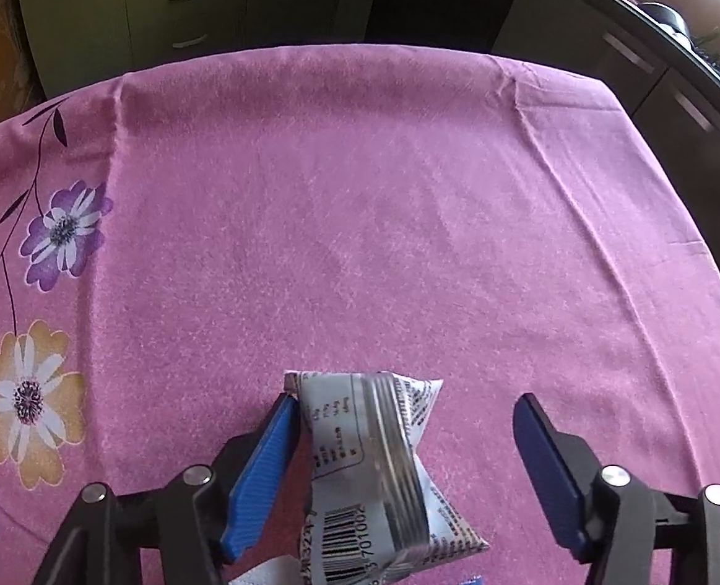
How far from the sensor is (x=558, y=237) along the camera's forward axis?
0.191 m

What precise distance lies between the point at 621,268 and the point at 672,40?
637 millimetres

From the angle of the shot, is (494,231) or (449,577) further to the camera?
(494,231)

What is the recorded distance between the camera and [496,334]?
157mm

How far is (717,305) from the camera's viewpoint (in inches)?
7.63

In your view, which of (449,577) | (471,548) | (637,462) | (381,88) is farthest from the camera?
(381,88)

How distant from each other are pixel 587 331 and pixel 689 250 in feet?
0.524

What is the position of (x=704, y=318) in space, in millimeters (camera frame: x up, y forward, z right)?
(-16, 185, 239)

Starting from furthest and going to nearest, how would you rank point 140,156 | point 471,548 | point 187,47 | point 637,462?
point 187,47 > point 140,156 > point 637,462 > point 471,548

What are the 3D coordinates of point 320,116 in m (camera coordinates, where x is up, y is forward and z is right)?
(0.102, 0.204, -0.025)

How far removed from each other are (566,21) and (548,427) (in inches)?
33.79

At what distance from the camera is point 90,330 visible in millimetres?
133

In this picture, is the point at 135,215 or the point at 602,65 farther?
the point at 602,65

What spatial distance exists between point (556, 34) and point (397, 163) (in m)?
0.746

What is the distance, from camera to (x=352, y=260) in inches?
6.47

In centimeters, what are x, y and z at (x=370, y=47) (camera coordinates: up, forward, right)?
(15.9, 21.1, 0.2)

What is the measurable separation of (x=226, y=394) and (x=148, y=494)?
0.197 feet

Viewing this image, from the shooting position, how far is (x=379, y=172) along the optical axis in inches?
7.53

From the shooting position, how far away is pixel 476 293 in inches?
6.50

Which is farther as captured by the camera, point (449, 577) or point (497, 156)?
point (497, 156)

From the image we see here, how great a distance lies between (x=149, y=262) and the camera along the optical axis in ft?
0.495

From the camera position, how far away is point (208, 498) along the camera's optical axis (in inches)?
2.74

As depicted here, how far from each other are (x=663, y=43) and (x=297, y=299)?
75.5 cm
